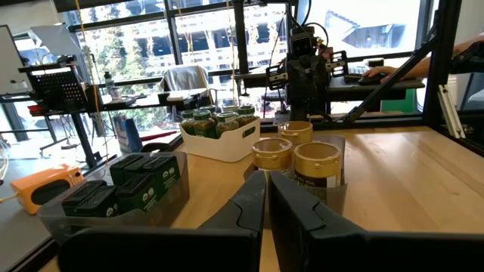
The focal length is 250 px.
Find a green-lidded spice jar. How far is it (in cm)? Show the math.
Location: (204, 125)
Edge pixels: (204, 110), (204, 137)
Size in pixels = 137 − 110 = 27 px
Physical size ≈ 6.6 cm
Distance from the camera = focal length × physical size ÷ size in pixels = 250 × 6.6 ÷ 27 = 61.1 cm
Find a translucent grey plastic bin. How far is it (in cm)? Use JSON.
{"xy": [63, 226], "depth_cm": 29.5}
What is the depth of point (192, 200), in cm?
44.2
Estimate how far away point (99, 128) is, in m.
3.093
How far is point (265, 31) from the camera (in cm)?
281.5
